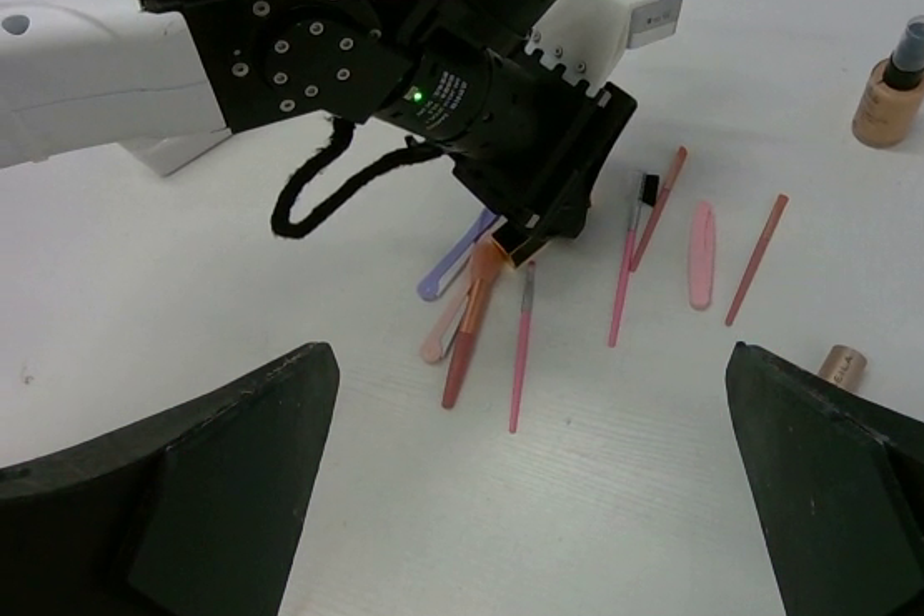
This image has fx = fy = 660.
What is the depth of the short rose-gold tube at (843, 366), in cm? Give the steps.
Real size ~ 2.2 cm
Edge pixels: (826, 358), (862, 375)
Size in the image = sqrt((862 - 826)**2 + (375 - 358)**2) = 40 px
Depth = focal length * real size / size in the image = 660 * 2.2 / 40 = 36.3 cm
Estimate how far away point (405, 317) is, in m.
0.46
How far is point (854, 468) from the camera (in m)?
0.09
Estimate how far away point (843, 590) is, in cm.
9.2
